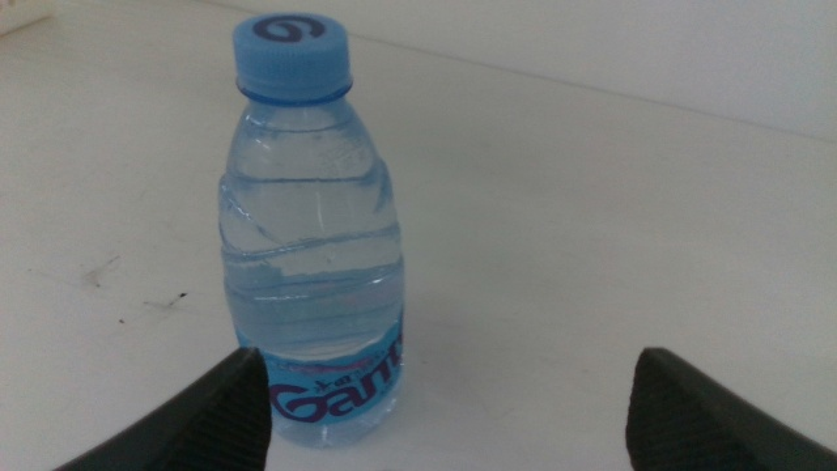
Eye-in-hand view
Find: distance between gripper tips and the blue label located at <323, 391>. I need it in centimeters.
10.8 centimeters

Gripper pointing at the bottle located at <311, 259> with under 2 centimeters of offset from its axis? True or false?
false

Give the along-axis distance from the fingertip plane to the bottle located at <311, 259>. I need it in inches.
2.7 inches

